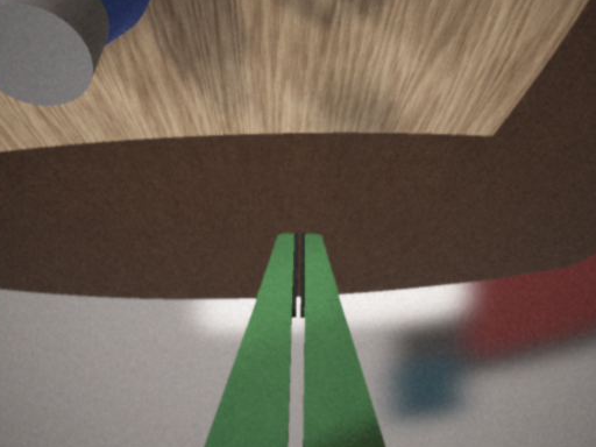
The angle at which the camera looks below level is 22 deg.
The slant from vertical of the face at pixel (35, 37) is 90 deg.
